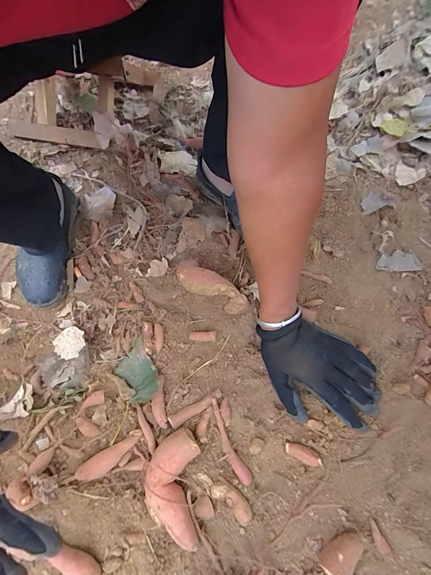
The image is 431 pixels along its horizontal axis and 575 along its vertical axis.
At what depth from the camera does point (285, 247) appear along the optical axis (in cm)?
29.7

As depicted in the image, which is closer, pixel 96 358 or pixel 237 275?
pixel 96 358

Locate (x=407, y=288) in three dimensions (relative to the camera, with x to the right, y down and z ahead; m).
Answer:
(0.304, 0.001, 0.452)

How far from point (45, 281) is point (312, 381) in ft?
1.386

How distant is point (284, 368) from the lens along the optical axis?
37.5 centimetres

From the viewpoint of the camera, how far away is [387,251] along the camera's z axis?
481 mm

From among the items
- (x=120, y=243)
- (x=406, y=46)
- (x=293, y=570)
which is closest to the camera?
(x=293, y=570)

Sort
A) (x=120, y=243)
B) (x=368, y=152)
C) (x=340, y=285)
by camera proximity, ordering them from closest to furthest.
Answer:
(x=340, y=285) → (x=120, y=243) → (x=368, y=152)

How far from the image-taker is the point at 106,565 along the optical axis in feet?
1.077

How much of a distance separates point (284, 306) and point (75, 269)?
342 millimetres

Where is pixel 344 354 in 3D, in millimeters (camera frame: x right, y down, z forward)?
(173, 90, 382)

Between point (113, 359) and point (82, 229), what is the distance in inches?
10.13

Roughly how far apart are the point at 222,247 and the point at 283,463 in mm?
335

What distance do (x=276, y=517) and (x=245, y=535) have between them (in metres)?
0.042

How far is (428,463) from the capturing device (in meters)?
0.354

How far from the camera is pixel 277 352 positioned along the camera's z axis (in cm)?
38.1

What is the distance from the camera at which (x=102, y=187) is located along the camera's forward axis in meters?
0.555

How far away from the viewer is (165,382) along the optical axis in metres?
0.410

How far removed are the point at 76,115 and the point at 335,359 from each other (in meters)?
0.724

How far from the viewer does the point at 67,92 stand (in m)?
0.669

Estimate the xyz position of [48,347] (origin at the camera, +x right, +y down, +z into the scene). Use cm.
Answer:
(-25.3, 9.2, 43.4)

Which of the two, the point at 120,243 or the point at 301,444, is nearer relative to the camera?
the point at 301,444

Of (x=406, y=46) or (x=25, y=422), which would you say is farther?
(x=406, y=46)
